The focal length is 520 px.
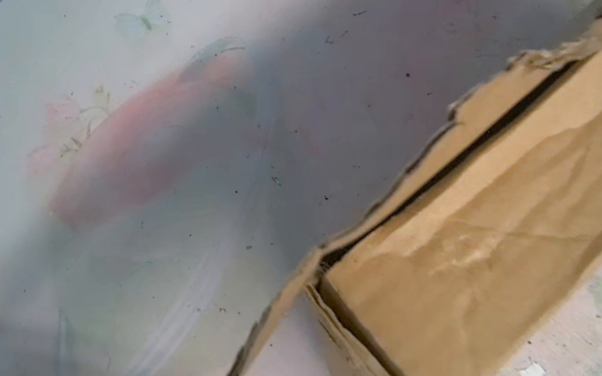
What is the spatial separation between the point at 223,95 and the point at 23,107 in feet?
0.530

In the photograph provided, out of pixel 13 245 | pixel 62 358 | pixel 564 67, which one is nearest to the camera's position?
pixel 564 67

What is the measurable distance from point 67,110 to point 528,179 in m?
0.349

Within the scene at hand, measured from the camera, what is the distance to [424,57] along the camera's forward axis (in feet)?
1.234

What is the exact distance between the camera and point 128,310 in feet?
1.136

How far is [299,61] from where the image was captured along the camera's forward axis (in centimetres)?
38.6

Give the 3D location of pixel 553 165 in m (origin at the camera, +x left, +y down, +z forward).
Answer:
(-0.077, -0.006, 0.161)

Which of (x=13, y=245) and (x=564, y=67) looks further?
(x=13, y=245)

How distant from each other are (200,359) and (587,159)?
0.255 meters

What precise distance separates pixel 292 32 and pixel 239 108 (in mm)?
69

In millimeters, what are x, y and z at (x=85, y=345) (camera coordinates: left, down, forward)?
(146, 100, 342)

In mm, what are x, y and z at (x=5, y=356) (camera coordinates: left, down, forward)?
(203, 108, 346)

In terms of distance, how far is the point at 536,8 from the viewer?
0.378 metres

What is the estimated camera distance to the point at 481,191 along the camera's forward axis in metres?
0.158

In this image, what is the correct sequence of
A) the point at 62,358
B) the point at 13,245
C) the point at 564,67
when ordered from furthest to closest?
1. the point at 13,245
2. the point at 62,358
3. the point at 564,67

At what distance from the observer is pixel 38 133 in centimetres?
39.2

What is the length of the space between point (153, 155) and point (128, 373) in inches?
5.59

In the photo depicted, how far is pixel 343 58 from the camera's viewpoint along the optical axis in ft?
1.254

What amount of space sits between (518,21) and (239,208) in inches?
9.29

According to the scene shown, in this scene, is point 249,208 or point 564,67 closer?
point 564,67

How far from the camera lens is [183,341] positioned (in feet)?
1.103

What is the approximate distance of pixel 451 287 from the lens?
0.492 ft
